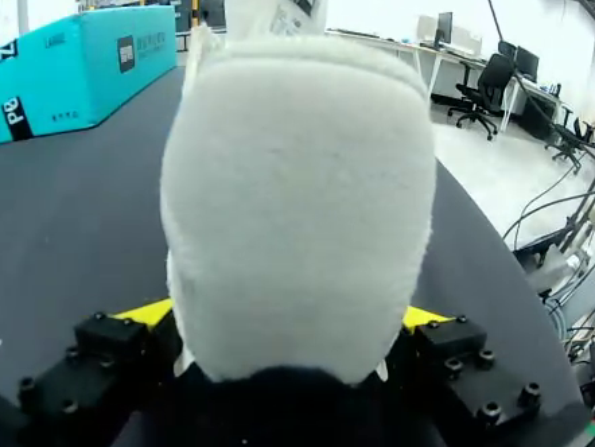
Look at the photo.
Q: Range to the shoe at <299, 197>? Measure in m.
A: 0.049
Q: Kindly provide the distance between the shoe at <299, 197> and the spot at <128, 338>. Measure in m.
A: 0.058
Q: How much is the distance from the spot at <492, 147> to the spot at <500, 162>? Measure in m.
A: 0.341
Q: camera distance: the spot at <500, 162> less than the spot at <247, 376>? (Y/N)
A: N
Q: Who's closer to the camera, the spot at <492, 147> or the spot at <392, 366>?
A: spot at <392, 366>
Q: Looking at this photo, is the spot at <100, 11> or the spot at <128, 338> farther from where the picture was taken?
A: spot at <100, 11>
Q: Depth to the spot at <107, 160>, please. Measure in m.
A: 0.226
